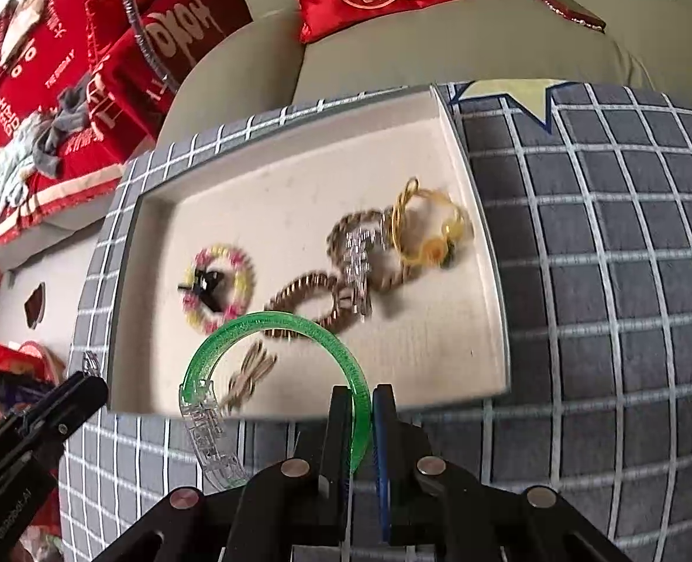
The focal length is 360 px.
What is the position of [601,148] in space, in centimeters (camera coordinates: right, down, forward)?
(18.3, -10.0, 19.9)

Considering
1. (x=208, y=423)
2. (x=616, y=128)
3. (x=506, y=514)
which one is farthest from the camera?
(x=616, y=128)

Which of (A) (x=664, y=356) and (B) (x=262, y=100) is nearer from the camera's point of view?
(A) (x=664, y=356)

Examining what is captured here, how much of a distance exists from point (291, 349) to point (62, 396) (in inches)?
5.74

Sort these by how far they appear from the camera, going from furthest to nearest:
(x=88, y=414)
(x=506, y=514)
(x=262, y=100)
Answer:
(x=262, y=100), (x=88, y=414), (x=506, y=514)

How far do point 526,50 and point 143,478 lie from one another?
25.13 inches

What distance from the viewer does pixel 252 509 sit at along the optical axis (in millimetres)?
58

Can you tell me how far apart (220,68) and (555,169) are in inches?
22.72

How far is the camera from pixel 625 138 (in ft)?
0.64

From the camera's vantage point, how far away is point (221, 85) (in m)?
0.51

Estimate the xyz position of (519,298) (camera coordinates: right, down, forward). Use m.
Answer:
(0.099, 0.009, 0.190)

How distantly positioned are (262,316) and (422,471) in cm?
8.1

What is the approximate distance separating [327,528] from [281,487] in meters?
0.01

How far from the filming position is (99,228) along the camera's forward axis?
1.43 m

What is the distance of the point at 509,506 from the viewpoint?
0.201ft

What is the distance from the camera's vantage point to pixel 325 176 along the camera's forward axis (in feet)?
0.88

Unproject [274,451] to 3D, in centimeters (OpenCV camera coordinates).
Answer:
(-4.7, 10.9, 20.9)

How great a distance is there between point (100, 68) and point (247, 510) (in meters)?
0.89

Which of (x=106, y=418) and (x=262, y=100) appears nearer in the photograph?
(x=106, y=418)

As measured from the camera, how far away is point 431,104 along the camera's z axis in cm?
24.0

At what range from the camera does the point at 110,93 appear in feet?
1.96

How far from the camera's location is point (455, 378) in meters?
0.19

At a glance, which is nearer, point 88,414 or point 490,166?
point 88,414
